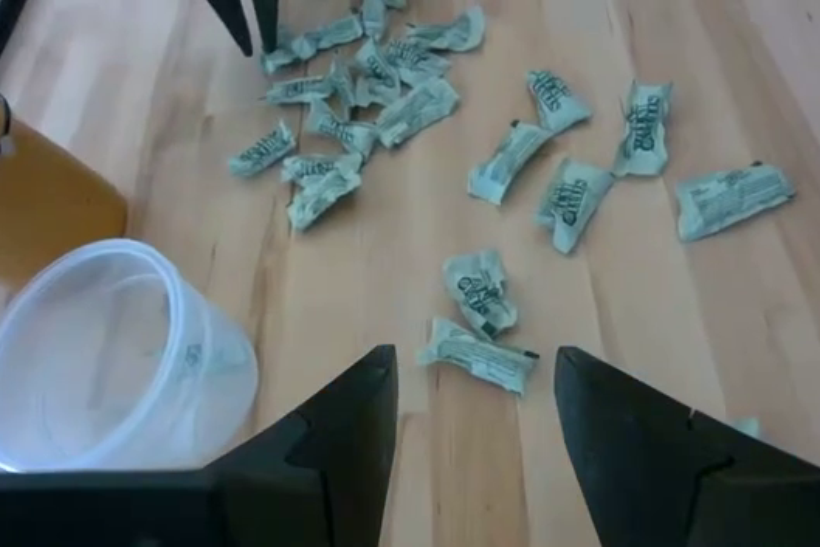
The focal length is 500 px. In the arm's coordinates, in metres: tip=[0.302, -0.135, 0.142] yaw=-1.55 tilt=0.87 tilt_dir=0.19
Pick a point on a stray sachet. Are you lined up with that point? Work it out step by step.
Stray sachet: at (723, 197)
Spot straight below the gripper: (514, 465)
Error right in the image ≈ 0.113 m
Error up in the image ≈ 0.118 m
Image right, in the arm's axes = (cos(yaw), sin(yaw)) = (cos(-1.55), sin(-1.55)) = (0.021, -1.000)
Image up, in the arm's axes = (-sin(yaw), cos(yaw)) = (1.000, 0.021)
Move = error right * image right + error up * image up = 0.113 * (0.021, -1.000) + 0.118 * (1.000, 0.021) = (0.120, -0.111) m
Goal = tip + move = (0.302, -0.135) + (0.120, -0.111) = (0.422, -0.246) m
Length of the move = sqrt(0.120^2 + (-0.111)^2) = 0.163 m
Lined up (within 0.02 m)? 0.163 >= 0.02, so no
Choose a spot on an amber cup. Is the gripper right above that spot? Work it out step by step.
Amber cup: at (27, 205)
Spot straight below the gripper: (514, 465)
Error right in the image ≈ -0.270 m
Error up in the image ≈ 0.144 m
Image right, in the arm's axes = (cos(yaw), sin(yaw)) = (cos(-1.55), sin(-1.55)) = (0.021, -1.000)
Image up, in the arm's axes = (-sin(yaw), cos(yaw)) = (1.000, 0.021)
Move = error right * image right + error up * image up = -0.270 * (0.021, -1.000) + 0.144 * (1.000, 0.021) = (0.138, 0.273) m
Goal = tip + move = (0.302, -0.135) + (0.138, 0.273) = (0.440, 0.138) m
Length of the move = sqrt(0.138^2 + 0.273^2) = 0.306 m
Lined up (within 0.02 m)? 0.306 >= 0.02, so no
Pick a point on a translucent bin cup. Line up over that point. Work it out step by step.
Translucent bin cup: at (120, 377)
Spot straight below the gripper: (514, 465)
Error right in the image ≈ -0.238 m
Error up in the image ≈ 0.060 m
Image right, in the arm's axes = (cos(yaw), sin(yaw)) = (cos(-1.55), sin(-1.55)) = (0.021, -1.000)
Image up, in the arm's axes = (-sin(yaw), cos(yaw)) = (1.000, 0.021)
Move = error right * image right + error up * image up = -0.238 * (0.021, -1.000) + 0.060 * (1.000, 0.021) = (0.055, 0.239) m
Goal = tip + move = (0.302, -0.135) + (0.055, 0.239) = (0.357, 0.104) m
Length of the move = sqrt(0.055^2 + 0.239^2) = 0.245 m
Lined up to begin with (within 0.02 m)? 0.245 >= 0.02, so no
